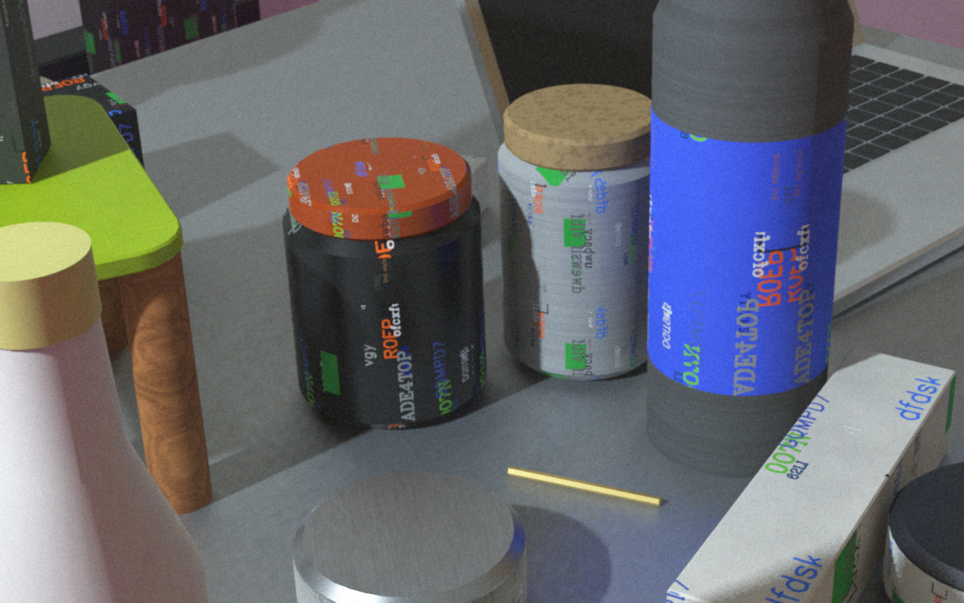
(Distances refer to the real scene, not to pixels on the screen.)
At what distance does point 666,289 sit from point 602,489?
0.086m

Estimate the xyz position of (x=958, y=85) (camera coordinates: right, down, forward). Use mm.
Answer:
(296, -134, 1037)

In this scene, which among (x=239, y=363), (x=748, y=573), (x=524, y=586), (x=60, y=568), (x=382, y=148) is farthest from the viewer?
(x=239, y=363)

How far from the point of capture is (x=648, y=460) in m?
0.704

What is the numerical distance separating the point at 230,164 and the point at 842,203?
14.20 inches

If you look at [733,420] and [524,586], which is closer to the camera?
[524,586]

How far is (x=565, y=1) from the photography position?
95.9 cm

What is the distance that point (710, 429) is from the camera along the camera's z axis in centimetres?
68.3

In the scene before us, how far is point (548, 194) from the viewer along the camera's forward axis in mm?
717

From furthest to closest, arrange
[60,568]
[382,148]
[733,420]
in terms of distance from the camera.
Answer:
[382,148] → [733,420] → [60,568]

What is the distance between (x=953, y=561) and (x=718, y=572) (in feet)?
0.273

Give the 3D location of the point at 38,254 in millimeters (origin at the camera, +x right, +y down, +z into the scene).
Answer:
(-99, -10, 372)

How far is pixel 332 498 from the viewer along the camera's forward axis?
0.626 m

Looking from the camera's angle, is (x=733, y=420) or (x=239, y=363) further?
(x=239, y=363)

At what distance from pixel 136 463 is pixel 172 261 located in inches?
9.41

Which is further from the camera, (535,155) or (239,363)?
(239,363)

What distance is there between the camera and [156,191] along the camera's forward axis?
665 millimetres

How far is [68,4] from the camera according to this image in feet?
9.746

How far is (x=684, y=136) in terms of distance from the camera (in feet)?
2.072

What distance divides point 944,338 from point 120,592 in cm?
49.9

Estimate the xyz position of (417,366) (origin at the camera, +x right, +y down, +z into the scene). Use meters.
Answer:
(-0.028, 0.028, 0.714)

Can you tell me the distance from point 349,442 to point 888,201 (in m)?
0.343

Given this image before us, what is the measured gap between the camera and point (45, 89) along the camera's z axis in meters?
0.914
